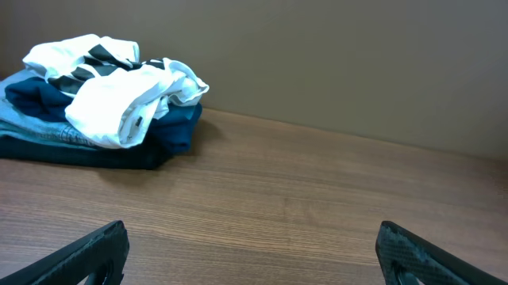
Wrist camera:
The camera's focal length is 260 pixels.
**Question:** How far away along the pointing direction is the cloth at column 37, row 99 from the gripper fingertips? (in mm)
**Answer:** 262 mm.

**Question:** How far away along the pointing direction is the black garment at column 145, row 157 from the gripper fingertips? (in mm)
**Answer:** 251 mm.

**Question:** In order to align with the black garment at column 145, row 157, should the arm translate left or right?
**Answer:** Left.

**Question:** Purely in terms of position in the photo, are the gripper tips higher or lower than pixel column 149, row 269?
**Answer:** Higher.

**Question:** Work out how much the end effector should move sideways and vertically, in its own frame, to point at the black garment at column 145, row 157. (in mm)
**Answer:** 156 mm left, then 108 mm down.

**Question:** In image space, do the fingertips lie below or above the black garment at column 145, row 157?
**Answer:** Below.

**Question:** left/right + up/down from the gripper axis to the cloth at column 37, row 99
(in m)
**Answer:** 0.291 m left, then 0.026 m down.

